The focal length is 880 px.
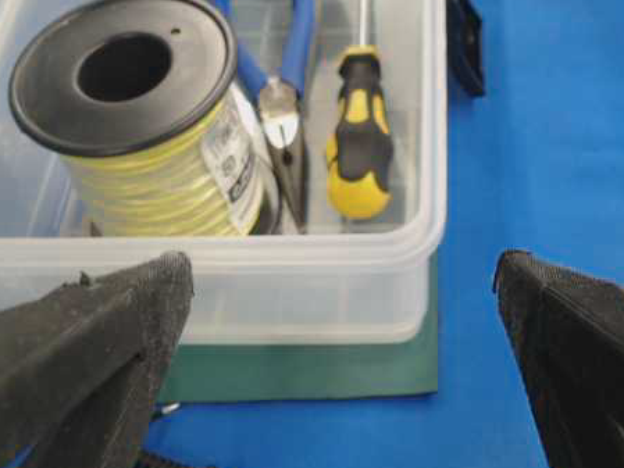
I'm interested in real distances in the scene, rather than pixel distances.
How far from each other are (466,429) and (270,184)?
0.13 meters

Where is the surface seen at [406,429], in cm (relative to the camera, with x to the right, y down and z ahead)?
(3.4, 7.1, 31.8)

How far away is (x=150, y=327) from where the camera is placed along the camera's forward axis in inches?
5.64

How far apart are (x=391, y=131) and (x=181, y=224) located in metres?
0.11

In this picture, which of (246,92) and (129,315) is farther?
(246,92)

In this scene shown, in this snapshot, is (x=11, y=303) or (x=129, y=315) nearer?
(x=129, y=315)

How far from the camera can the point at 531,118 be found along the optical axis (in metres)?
0.40

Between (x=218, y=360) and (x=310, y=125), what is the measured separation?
12.2cm

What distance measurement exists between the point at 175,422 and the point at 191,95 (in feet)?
0.40

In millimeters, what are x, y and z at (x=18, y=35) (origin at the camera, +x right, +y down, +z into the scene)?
(-124, -84, 376)

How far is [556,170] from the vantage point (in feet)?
1.24

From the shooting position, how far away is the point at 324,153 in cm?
39.4

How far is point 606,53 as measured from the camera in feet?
1.36

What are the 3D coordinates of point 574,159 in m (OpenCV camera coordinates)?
(0.114, -0.033, 0.380)

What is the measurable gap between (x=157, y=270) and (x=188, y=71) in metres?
0.17

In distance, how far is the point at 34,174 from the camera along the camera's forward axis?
0.38m

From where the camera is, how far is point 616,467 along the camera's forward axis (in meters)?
0.13

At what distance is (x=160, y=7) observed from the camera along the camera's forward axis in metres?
0.33

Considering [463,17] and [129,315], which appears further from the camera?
[463,17]

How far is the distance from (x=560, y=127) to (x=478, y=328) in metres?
0.11

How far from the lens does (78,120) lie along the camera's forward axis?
0.30 m
